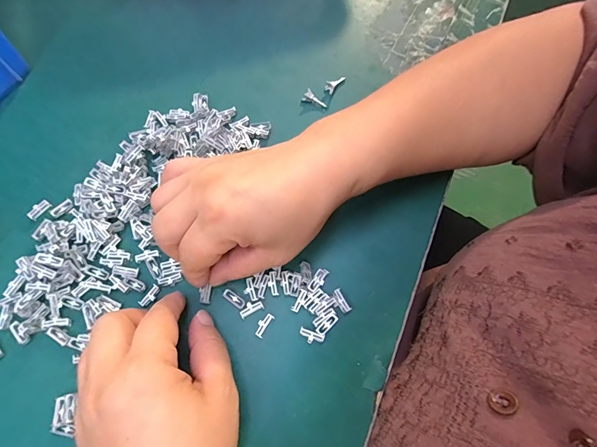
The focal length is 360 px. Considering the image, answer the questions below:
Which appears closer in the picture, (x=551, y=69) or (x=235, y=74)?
(x=551, y=69)

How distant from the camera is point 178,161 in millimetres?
227

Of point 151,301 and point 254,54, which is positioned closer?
point 151,301

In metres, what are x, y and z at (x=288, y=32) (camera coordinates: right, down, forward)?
(-0.010, -0.172, 0.325)

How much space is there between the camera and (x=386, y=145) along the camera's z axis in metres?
0.21

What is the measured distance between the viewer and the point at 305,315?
23.8 centimetres

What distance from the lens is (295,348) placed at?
0.758 feet

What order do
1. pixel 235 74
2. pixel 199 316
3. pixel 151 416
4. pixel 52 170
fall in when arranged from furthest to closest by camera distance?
pixel 235 74 → pixel 52 170 → pixel 199 316 → pixel 151 416

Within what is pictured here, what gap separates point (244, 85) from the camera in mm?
304

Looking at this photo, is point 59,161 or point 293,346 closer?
point 293,346

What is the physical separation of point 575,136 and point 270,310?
0.721 ft

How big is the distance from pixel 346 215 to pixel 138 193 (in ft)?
0.50

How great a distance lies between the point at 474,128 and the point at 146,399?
23.6cm

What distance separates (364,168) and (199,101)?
0.16 metres

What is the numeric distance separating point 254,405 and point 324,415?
0.143 ft

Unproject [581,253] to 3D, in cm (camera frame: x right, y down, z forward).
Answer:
(14.4, 1.6, 19.1)

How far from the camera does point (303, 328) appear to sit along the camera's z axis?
23.2 cm

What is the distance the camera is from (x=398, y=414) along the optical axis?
0.21 metres

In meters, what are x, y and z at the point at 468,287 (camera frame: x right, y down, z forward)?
(0.104, 0.039, 0.225)

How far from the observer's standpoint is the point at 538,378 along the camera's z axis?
0.17 m

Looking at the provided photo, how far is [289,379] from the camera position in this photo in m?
0.22

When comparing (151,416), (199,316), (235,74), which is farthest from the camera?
(235,74)

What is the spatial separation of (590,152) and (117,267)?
31.4 cm
